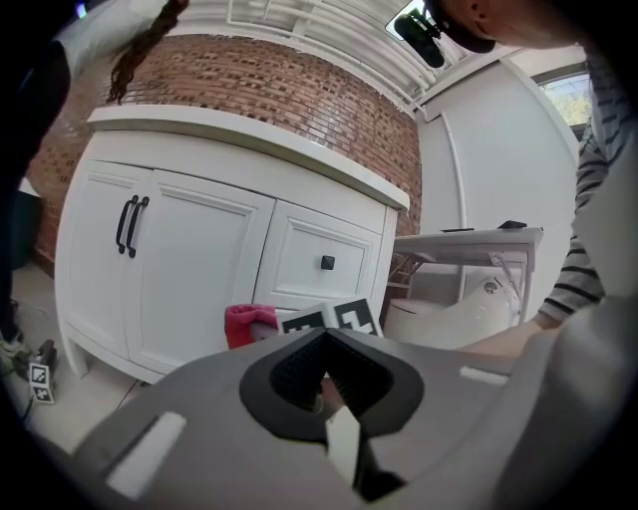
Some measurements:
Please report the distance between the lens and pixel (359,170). From the viewpoint of this photo, pixel (359,170) is 33.4 cm away.
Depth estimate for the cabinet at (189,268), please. The depth of the cabinet at (189,268) is 24.3 cm.
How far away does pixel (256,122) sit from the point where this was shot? Judging by eye, pixel (256,122) is 24.0 cm from the camera.
